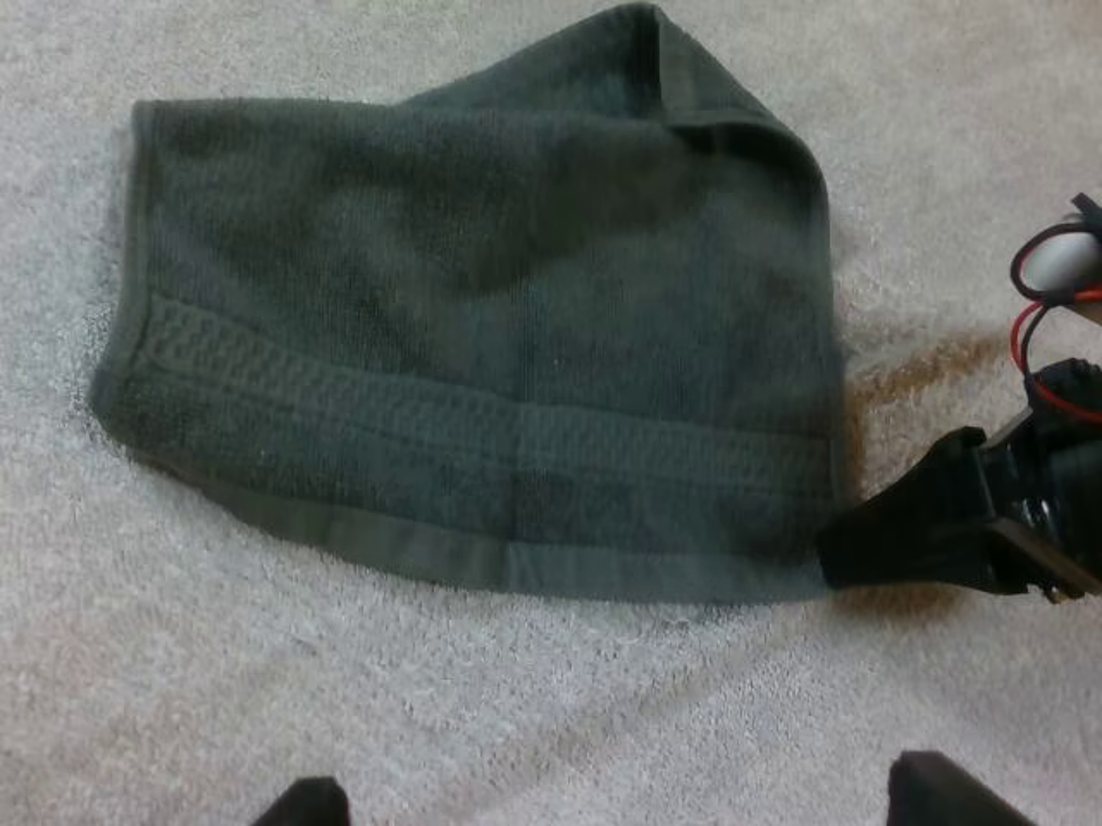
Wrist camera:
Looking at the towel @ (x=482, y=345), how wide is it, in inches? Number only. 10.4
How far away from the viewer does the towel @ (x=482, y=345) sit, in inches? Number only. 14.6
